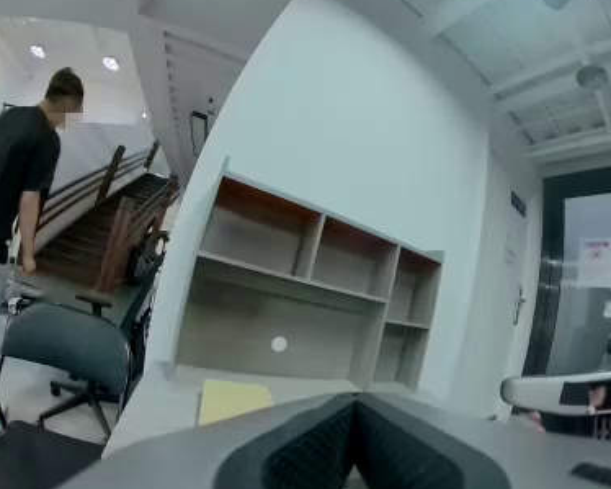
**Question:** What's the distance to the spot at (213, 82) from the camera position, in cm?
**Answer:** It's roughly 244.5cm from the lens.

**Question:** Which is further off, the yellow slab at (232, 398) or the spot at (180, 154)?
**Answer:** Farther: the spot at (180, 154)

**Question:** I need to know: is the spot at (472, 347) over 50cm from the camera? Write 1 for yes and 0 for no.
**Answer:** 1

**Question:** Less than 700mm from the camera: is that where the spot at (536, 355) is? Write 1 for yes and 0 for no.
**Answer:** 0

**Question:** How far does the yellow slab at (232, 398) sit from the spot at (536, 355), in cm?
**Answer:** ~241.7cm

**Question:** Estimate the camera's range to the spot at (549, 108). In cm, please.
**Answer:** I'd estimate 132.3cm.

